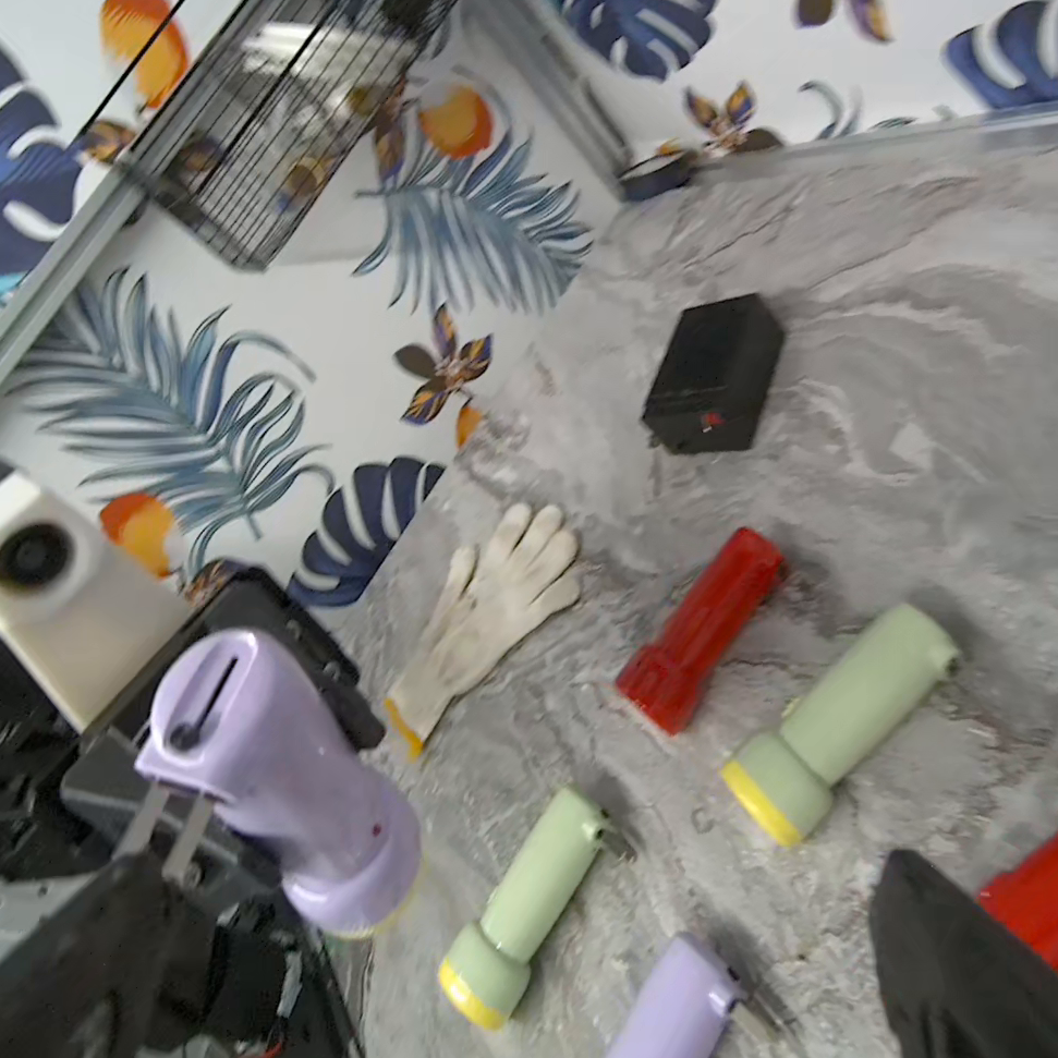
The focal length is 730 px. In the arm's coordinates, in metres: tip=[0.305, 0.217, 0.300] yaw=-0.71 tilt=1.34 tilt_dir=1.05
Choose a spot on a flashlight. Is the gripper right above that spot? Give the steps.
Flashlight: at (288, 757)
Where the gripper would land: below the image
Error right in the image: about -0.087 m
Error up in the image: about 0.052 m
Image right, in the arm's axes = (cos(yaw), sin(yaw)) = (cos(-0.71), sin(-0.71)) = (0.758, -0.652)
Image up, in the arm's axes = (-sin(yaw), cos(yaw)) = (0.652, 0.758)
Move = error right * image right + error up * image up = -0.087 * (0.758, -0.652) + 0.052 * (0.652, 0.758) = (-0.032, 0.096) m
New position = tip + move = (0.305, 0.217) + (-0.032, 0.096) = (0.273, 0.313) m
Distance to move = sqrt((-0.032)^2 + 0.096^2) = 0.101 m
Lined up (within 0.02 m)? 0.101 >= 0.02, so no
